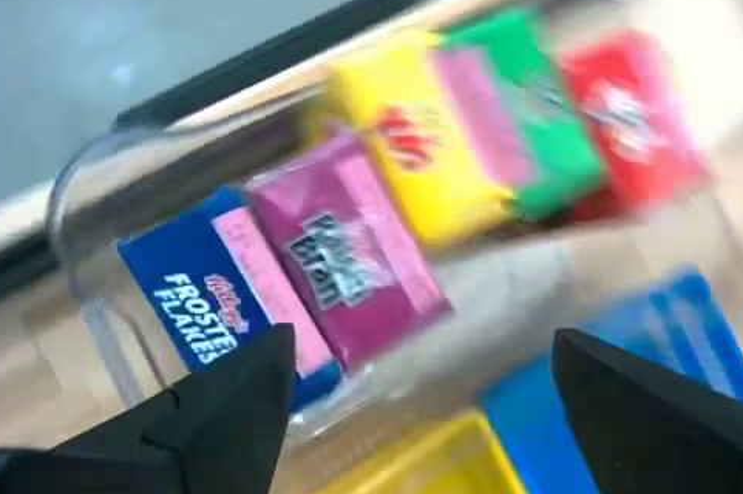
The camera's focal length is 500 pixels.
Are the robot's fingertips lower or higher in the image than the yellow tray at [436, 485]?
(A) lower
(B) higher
B

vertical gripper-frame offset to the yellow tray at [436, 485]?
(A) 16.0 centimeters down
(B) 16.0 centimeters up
A

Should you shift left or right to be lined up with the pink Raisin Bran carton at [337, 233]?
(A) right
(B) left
B

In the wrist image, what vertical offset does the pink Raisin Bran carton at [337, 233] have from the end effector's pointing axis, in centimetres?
1.0 centimeters up

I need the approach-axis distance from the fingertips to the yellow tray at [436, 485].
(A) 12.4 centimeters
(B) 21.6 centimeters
A

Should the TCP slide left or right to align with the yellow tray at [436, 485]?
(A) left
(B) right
B

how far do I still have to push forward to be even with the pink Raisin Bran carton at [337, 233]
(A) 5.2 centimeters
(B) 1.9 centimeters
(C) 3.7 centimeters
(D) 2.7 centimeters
A

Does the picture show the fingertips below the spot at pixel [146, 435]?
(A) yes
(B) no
B

